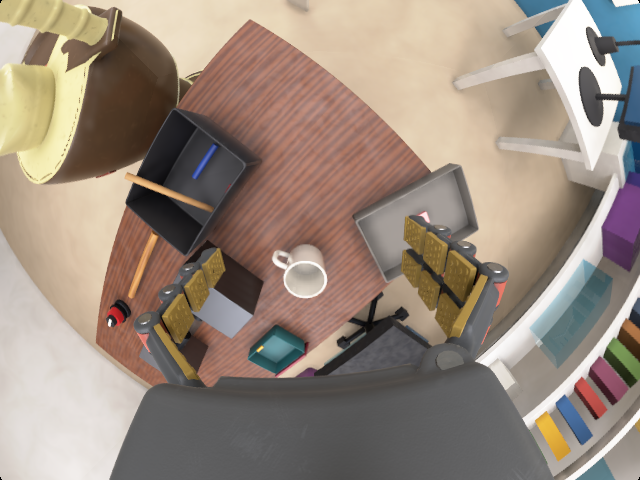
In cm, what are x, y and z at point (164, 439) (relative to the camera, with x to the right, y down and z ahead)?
(-3.1, 4.0, 2.9)

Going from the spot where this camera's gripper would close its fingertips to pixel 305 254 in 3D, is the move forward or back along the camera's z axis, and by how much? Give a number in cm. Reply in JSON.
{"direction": "forward", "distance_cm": 33.8}

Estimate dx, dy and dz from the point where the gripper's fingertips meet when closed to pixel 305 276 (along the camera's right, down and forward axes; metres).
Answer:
(-0.030, 0.081, 0.416)

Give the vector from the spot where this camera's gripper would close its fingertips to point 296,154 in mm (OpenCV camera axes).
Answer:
(-45, -191, 321)

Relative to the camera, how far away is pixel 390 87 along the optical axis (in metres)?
1.073

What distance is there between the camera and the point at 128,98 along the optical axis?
28.4 centimetres

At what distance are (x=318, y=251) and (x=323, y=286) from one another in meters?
0.090

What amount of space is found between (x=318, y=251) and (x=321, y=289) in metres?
0.094

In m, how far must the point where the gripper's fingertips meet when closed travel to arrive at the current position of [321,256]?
0.378

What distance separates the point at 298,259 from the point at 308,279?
10.2 centimetres

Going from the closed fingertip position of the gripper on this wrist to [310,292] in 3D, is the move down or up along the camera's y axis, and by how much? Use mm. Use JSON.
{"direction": "down", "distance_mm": 107}

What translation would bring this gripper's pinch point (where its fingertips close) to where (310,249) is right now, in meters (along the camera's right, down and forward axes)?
(-0.016, 0.013, 0.368)

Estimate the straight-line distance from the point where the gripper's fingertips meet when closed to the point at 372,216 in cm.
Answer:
39.9

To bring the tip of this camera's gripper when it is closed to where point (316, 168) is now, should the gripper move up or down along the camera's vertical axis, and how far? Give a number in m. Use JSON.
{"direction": "up", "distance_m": 0.163}

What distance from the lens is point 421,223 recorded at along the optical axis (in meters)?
0.142

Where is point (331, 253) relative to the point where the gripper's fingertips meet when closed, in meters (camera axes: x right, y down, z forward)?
(0.033, 0.024, 0.409)

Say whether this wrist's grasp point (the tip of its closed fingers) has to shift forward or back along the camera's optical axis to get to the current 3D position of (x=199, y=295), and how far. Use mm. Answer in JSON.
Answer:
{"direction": "back", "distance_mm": 44}

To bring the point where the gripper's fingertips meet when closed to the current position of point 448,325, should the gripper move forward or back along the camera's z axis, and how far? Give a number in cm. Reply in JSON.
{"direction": "back", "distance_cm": 6.1}

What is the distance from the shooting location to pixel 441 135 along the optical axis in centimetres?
117.2

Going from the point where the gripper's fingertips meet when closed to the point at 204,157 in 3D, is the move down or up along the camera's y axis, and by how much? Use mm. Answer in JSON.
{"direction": "up", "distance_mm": 188}
